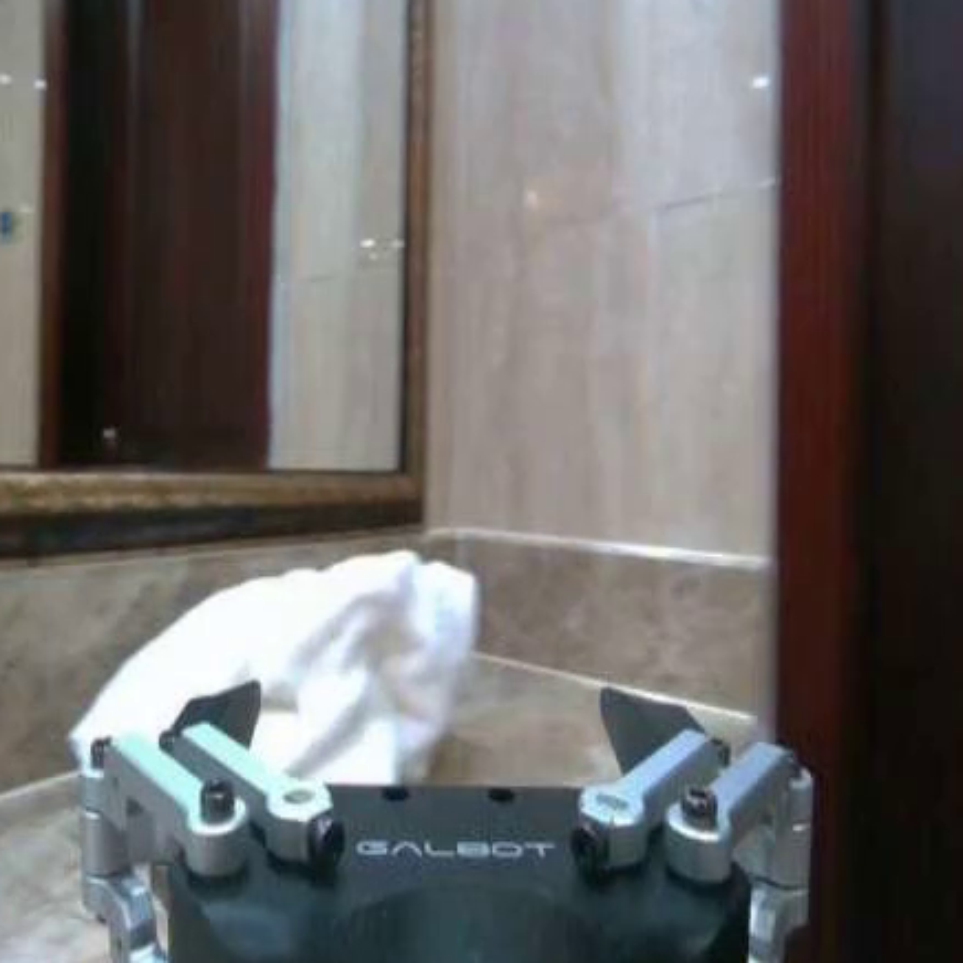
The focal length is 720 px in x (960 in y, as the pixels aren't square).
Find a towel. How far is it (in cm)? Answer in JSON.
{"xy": [354, 646], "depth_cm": 51.0}
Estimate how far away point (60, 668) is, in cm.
52.3
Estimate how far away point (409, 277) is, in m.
0.830
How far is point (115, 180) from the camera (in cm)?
159.3
